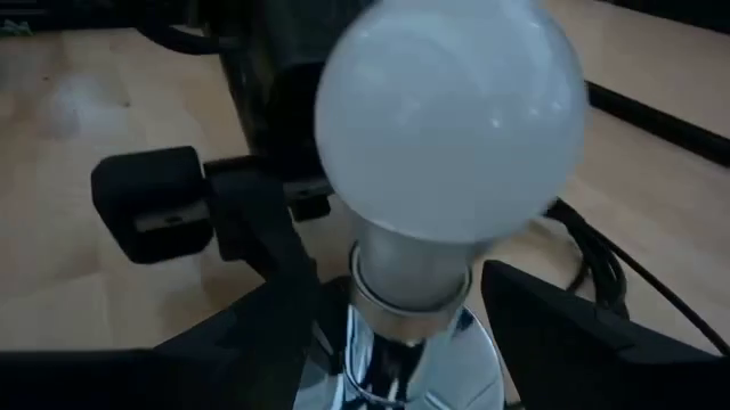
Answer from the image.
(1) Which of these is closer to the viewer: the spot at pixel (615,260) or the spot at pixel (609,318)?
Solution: spot at pixel (609,318)
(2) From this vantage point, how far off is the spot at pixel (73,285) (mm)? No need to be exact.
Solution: 192
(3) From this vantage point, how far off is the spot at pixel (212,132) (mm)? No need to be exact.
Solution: 319
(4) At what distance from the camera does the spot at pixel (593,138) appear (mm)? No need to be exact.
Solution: 380
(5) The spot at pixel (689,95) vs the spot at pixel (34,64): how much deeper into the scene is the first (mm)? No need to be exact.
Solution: 97
